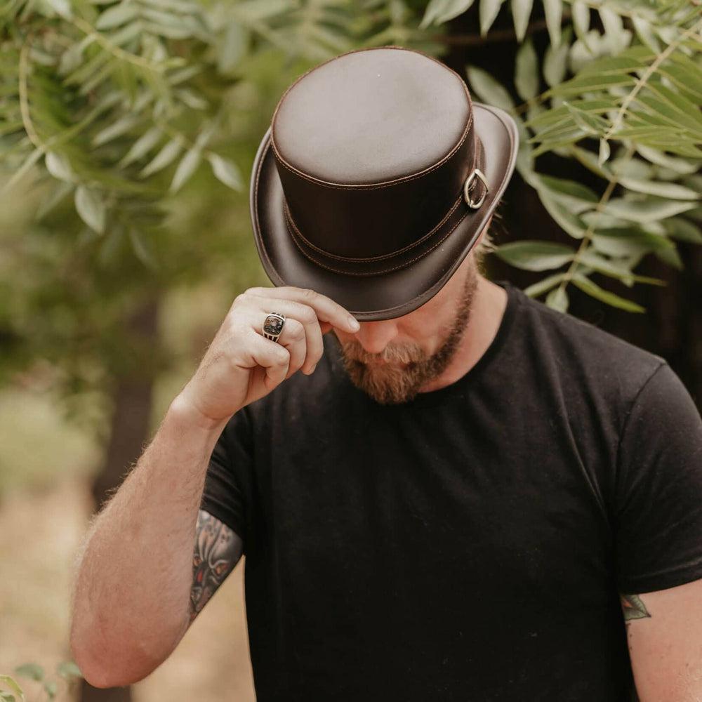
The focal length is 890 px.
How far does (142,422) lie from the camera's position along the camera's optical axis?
21.3ft

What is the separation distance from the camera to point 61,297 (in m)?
4.81

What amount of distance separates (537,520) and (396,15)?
1642 mm

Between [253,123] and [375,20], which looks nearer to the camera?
[375,20]

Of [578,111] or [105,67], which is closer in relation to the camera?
[578,111]

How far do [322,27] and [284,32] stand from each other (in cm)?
13

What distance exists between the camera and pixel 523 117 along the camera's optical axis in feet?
9.64

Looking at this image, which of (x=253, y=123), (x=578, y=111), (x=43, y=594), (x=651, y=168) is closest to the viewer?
(x=578, y=111)

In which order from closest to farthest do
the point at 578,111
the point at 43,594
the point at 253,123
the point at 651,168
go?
the point at 578,111, the point at 651,168, the point at 253,123, the point at 43,594

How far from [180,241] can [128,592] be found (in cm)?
279

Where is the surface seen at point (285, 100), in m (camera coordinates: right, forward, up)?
(-0.16, 2.11, 0.60)

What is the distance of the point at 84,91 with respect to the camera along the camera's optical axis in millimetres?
2771

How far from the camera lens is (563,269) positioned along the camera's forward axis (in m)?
2.93

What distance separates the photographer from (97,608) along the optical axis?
2350 mm

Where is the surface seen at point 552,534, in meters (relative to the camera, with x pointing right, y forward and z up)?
(0.52, 2.28, -0.47)

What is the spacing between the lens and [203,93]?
10.8 ft

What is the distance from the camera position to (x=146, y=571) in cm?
229

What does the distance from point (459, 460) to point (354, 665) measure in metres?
0.63

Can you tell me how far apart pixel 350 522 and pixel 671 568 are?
85 cm

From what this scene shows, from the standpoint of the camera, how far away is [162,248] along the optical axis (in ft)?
15.2

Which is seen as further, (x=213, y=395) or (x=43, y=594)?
(x=43, y=594)

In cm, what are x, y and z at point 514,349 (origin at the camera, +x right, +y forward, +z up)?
(45, 243, 0)

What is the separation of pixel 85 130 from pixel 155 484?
4.57ft
